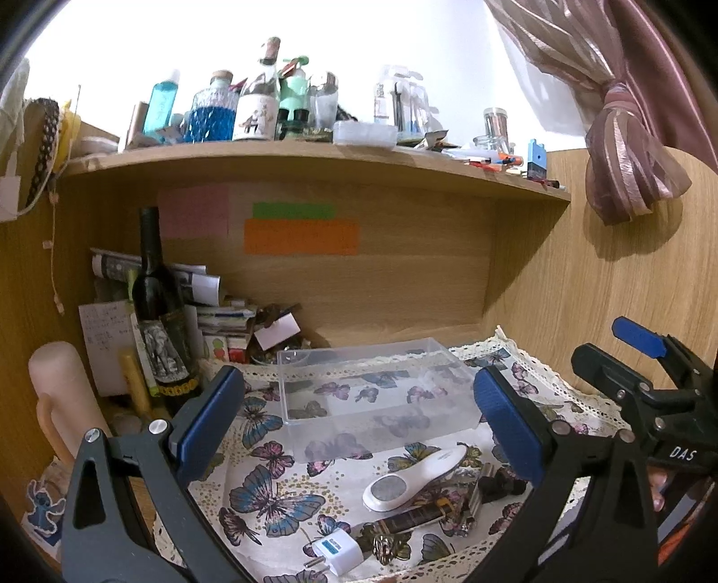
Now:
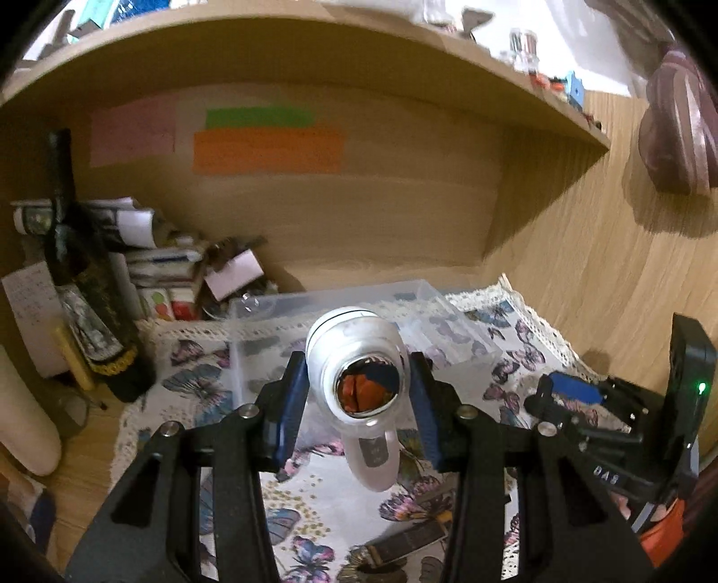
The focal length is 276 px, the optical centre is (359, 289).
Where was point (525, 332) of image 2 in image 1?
[520, 371]
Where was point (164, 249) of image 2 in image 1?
[223, 307]
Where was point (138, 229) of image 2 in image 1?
[208, 289]
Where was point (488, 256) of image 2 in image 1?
[486, 313]
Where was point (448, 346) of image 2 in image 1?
[450, 386]
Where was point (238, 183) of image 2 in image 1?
[279, 262]
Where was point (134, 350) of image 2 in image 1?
[196, 379]
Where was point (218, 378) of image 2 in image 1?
[263, 407]
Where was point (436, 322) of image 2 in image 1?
[440, 369]
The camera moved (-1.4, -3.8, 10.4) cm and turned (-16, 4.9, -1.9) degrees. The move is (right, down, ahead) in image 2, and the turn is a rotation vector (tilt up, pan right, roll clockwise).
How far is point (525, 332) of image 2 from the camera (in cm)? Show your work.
Match in image 1: (520, 371)
Lens distortion: too large to triangulate
Depth ≈ 41.7 cm
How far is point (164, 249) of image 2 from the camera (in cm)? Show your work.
Match in image 1: (223, 307)
Lens distortion: too large to triangulate
Depth ≈ 25.6 cm
